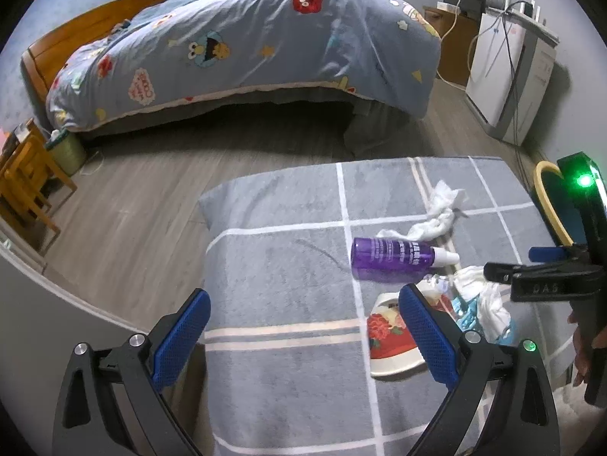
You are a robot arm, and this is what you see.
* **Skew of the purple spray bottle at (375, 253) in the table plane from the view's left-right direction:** 6 deg
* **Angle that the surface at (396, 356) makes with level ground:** 13 deg
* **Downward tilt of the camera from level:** 57 deg
